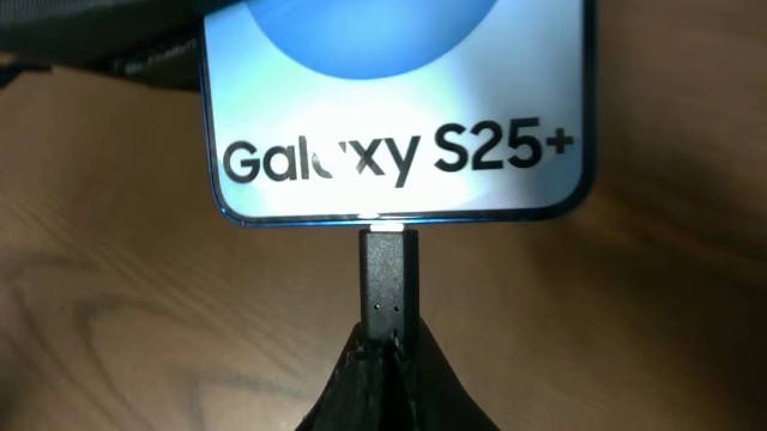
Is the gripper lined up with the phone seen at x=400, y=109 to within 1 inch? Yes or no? no
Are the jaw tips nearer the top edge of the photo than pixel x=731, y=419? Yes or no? yes
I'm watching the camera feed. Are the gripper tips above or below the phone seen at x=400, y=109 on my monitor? below
